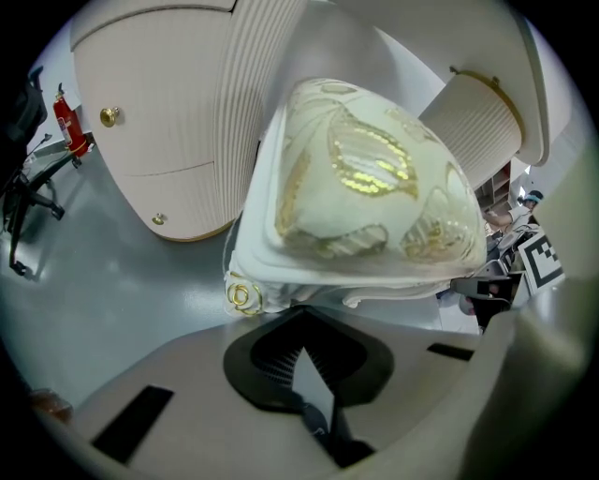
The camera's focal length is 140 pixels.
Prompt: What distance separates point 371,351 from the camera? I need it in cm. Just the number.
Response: 5.2

